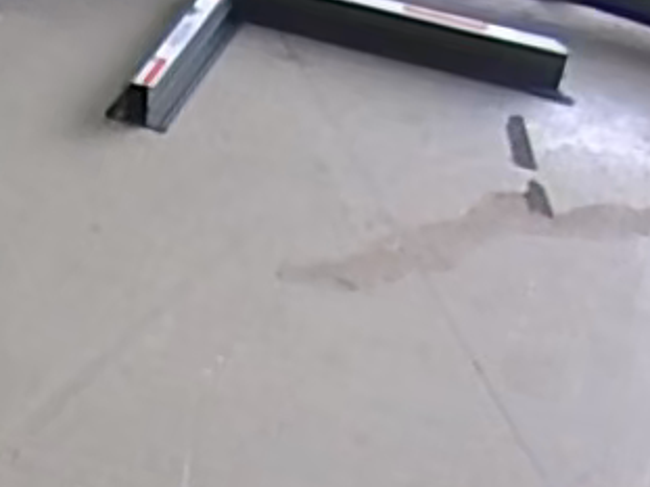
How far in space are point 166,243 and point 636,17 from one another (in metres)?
0.789

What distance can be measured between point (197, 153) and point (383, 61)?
13.04 inches

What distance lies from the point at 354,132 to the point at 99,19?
0.381 metres

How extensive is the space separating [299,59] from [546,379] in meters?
0.570

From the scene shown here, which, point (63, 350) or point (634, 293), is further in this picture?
point (634, 293)

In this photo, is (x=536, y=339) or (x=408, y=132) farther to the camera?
(x=408, y=132)

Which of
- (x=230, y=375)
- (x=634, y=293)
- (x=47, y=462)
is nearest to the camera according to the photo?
(x=47, y=462)

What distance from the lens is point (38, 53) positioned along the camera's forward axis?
1.423m

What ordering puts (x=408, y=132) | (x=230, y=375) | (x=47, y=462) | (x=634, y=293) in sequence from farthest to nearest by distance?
(x=408, y=132), (x=634, y=293), (x=230, y=375), (x=47, y=462)

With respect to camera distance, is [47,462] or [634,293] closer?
[47,462]

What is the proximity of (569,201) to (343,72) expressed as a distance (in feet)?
1.099

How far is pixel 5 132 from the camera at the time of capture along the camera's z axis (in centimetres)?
127.7

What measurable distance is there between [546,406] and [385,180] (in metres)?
0.339

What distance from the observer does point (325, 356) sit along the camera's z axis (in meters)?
1.117

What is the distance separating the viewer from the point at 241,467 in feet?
3.302

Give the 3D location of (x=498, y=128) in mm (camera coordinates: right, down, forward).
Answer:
(208, -139, 1453)

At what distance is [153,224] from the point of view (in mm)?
1200

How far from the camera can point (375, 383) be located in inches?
43.32

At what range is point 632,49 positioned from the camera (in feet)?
5.325

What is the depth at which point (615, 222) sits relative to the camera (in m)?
1.317

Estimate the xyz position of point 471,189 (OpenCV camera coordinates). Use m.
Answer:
(0.162, -0.061, 1.350)

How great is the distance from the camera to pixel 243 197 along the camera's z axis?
1.267 m

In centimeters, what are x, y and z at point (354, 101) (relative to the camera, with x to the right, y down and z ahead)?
(3.5, -17.2, 145.2)
